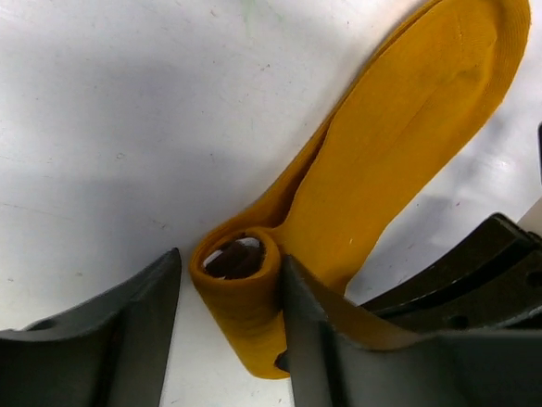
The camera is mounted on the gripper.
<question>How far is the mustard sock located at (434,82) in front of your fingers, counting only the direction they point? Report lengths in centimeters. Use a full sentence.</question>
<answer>For the fingertips to be even with the mustard sock located at (434,82), the arm must advance 7.4 centimeters.</answer>
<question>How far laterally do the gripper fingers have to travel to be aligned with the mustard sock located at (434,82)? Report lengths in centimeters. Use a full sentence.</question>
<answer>To line the gripper up with the mustard sock located at (434,82), it needs to move 9.3 centimeters to the right.</answer>
